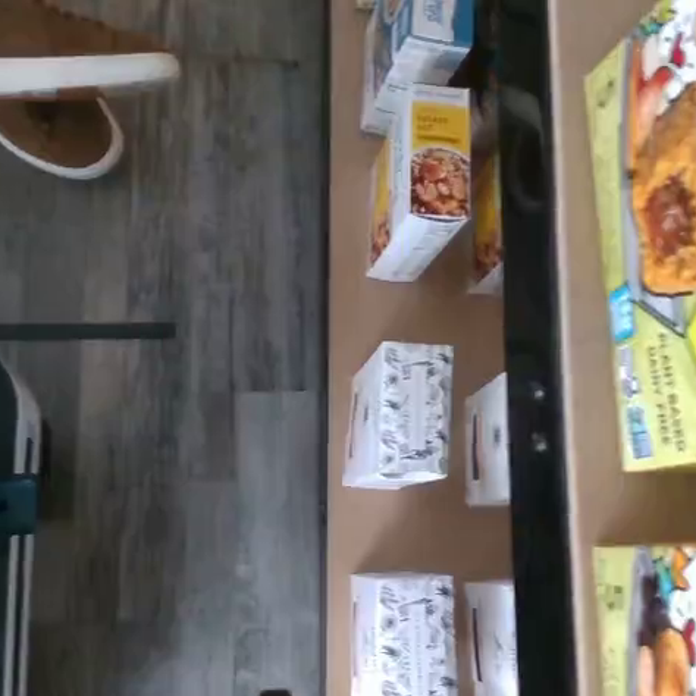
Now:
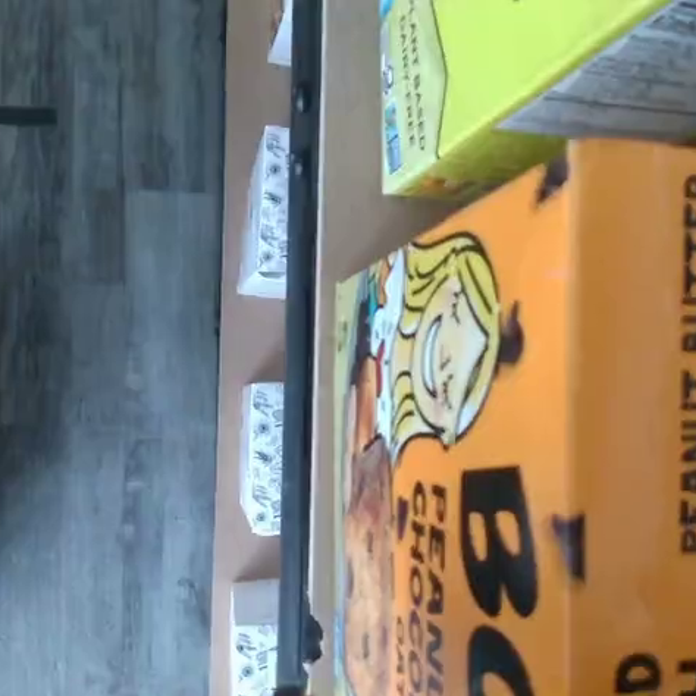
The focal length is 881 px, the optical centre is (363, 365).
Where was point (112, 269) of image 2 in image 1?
[223, 466]
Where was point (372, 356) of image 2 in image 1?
[675, 629]
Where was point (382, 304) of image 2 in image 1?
[683, 587]
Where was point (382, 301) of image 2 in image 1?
[682, 585]
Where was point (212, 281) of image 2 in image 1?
[314, 473]
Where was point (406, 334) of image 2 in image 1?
out of view
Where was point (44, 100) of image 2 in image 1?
[165, 316]
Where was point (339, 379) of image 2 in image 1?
[616, 635]
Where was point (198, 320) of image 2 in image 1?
[302, 511]
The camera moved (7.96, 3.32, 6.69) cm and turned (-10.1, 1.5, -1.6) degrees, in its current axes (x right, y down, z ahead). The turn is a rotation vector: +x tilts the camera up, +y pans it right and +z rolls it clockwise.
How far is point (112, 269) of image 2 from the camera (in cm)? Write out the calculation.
Same point in image 1: (223, 466)
Lens distortion: small
Corrected for the turn = (223, 466) rotated by (10.1, -1.5, 1.6) degrees = (199, 306)
Parallax in x = 199 - 112 = 87 px
Pixels from centre = 199 - 363 = -164 px
Depth = (focal length * move right - pixels from centre * move ahead) / parallax = (881 * 7.96 - (-164) * 6.69) / 87 = (7012.76 - (-1097.16)) / 87 = 8109.92 / 87 = 93.2 cm
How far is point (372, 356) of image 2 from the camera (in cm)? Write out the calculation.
Same point in image 1: (675, 629)
Lens distortion: small
Corrected for the turn = (675, 629) rotated by (10.1, -1.5, 1.6) degrees = (633, 473)
Parallax in x = 633 - 372 = 261 px
Pixels from centre = 633 - 363 = 270 px
Depth = (focal length * move right - pixels from centre * move ahead) / parallax = (881 * 7.96 - 270 * 6.69) / 261 = (7012.76 - 1806.3) / 261 = 5206.46 / 261 = 19.9 cm
